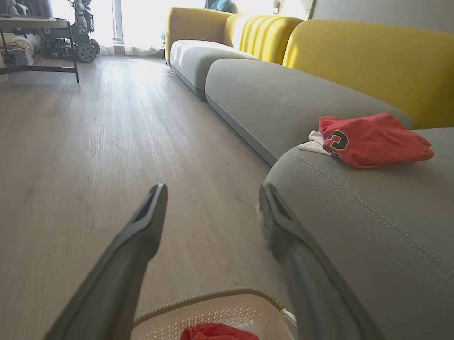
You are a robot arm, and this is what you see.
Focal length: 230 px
The red cloth at x=371, y=140, length end to end?
Options: 88mm | 412mm | 190mm | 40mm
-> 190mm
Quick one: depth of the red cloth at x=371, y=140?
Options: 466mm | 300mm | 124mm | 193mm
-> 466mm
